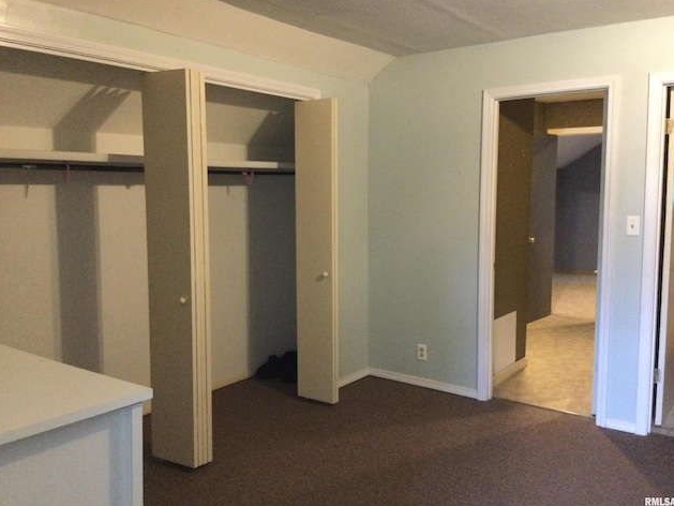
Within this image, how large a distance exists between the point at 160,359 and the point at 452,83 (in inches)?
96.4

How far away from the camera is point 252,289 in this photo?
4590 millimetres

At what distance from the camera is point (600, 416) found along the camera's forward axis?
3.60 metres

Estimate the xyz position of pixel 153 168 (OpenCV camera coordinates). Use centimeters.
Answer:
(-86, -40, 297)

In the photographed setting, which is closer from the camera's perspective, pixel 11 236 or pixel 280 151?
pixel 11 236

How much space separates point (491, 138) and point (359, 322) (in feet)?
5.09

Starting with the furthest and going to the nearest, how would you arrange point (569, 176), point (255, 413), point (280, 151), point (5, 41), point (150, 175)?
point (569, 176), point (280, 151), point (255, 413), point (150, 175), point (5, 41)

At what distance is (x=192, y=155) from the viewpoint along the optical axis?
9.36ft

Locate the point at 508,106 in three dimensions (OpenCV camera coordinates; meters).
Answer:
(1.17, -1.00, 4.32)

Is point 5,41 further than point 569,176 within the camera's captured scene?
No

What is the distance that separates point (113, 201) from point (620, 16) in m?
2.92

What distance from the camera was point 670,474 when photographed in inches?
118

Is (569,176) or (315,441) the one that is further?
(569,176)

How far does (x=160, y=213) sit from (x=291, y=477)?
4.56 feet

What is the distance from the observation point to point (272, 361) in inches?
180

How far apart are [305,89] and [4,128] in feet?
5.57

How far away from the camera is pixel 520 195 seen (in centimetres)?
468

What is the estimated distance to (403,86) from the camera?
13.9 ft

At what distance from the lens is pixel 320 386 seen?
394 centimetres

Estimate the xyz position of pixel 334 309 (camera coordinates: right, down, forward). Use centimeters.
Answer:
(-1, 34, 383)

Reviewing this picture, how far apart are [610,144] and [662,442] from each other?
162cm

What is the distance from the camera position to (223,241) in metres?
4.32

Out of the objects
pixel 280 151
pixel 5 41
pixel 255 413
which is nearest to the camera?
pixel 5 41
